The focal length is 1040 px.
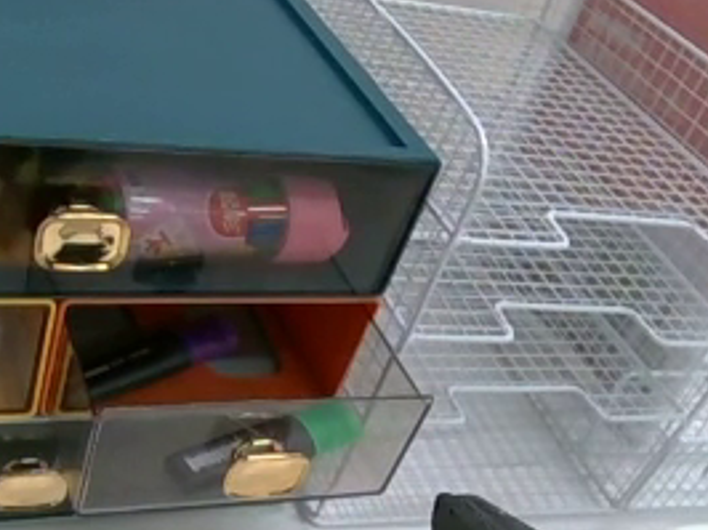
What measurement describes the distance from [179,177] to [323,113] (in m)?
0.086

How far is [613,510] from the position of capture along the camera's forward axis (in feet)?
2.294

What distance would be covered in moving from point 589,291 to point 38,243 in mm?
363

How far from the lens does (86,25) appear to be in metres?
0.491

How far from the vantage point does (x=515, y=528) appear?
12.5cm

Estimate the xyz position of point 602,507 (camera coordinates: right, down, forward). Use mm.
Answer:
(160, 159, 697)

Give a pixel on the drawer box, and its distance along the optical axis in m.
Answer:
(17,17), 0.477 m

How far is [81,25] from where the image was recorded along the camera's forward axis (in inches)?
19.26

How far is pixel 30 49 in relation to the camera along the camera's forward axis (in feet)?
1.488

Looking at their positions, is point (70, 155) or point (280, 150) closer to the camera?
point (70, 155)

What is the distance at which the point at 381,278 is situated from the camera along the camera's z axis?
1.697 feet

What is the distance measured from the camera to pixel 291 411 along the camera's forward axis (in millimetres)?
491

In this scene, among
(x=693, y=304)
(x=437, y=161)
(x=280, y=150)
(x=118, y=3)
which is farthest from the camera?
(x=693, y=304)

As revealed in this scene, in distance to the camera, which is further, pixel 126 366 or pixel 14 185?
pixel 126 366

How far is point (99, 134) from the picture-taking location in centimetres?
41.0

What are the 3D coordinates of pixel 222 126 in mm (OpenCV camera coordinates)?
(-57, -58, 449)

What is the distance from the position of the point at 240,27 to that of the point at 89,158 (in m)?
0.161

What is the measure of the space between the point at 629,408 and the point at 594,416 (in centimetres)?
3.5
